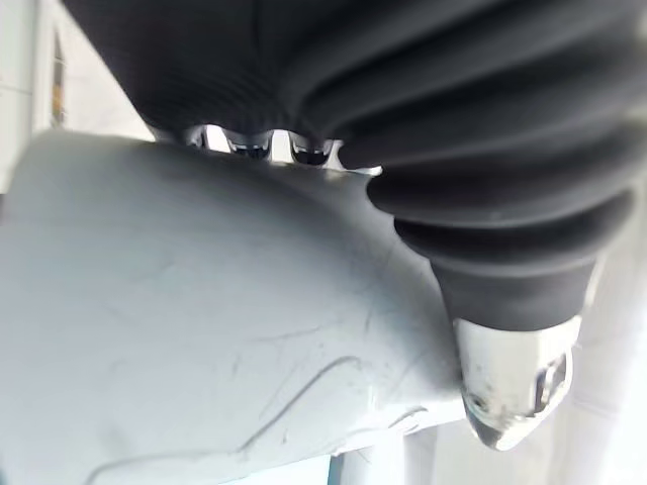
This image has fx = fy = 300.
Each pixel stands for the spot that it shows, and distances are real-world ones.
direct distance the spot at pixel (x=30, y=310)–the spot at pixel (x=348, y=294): 7 centimetres
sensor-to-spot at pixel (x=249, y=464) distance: 7 centimetres
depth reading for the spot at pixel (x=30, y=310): 6 centimetres
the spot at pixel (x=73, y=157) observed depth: 7 centimetres
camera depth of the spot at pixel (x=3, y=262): 6 centimetres
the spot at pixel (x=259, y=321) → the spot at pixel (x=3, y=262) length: 5 centimetres
